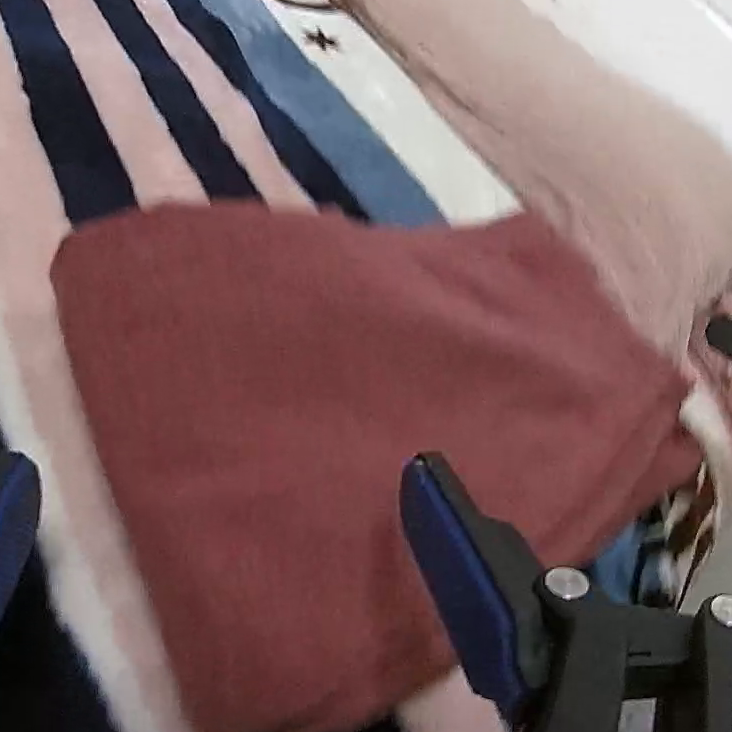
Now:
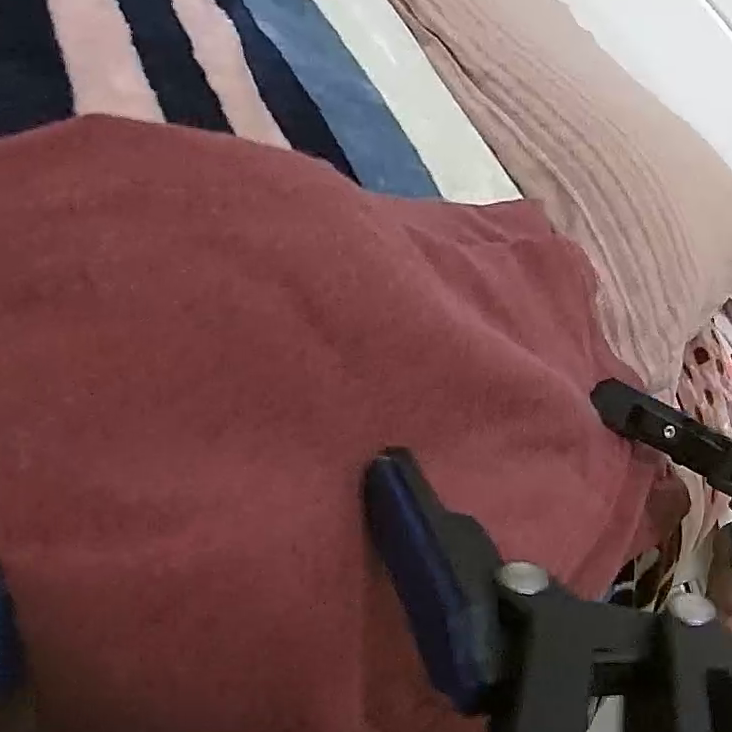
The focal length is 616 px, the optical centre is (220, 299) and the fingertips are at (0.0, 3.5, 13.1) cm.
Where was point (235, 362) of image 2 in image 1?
[289, 382]
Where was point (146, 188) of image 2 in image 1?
[204, 256]
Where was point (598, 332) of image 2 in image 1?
[602, 315]
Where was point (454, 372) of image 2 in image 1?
[466, 368]
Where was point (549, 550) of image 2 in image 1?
[555, 497]
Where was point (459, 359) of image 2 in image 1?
[470, 358]
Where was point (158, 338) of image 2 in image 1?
[228, 370]
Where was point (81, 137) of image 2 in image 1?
[147, 221]
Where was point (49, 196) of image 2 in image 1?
[131, 266]
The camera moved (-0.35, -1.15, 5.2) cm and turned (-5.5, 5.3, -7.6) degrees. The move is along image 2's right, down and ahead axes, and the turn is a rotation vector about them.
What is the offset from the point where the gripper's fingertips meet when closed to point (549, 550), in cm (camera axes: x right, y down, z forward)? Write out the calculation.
Same point in image 1: (555, 497)
Lens distortion: large, but it has little effect on this depth
Without the rotation = (555, 497) rotated by (5.5, -5.3, 7.6) degrees = (454, 463)
Parallax in x = 454 - 549 = -95 px
Pixels from centre = 454 - 220 = 234 px
Depth = (focal length * move right - pixels from centre * move ahead) / parallax = (616 * (-0.35) - 234 * 5.2) / (-95) = (-215.6 - 1216.8) / (-95) = -1432.4 / (-95) = 15.1 cm
Right of the camera ≈ 9.6 cm
Down from the camera ≈ 7.4 cm
From the fingertips = (right, down, depth) - fingertips = (9.6, 7.4, 15.1) - (0.0, 3.5, 13.1) = (9.6, 3.9, 2.0) cm
Would the fingertips close on that exact spot? no
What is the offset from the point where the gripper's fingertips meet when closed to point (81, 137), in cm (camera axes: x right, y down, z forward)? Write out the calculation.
Same point in image 1: (147, 221)
Lens distortion: too large to triangulate
Depth ≈ 13.5 cm
Right of the camera ≈ -3.2 cm
Down from the camera ≈ -3.7 cm
From the fingertips = (right, down, depth) - fingertips = (-3.2, -3.7, 13.5) - (0.0, 3.5, 13.1) = (-3.2, -7.2, 0.4) cm
Would the fingertips close on that exact spot? no
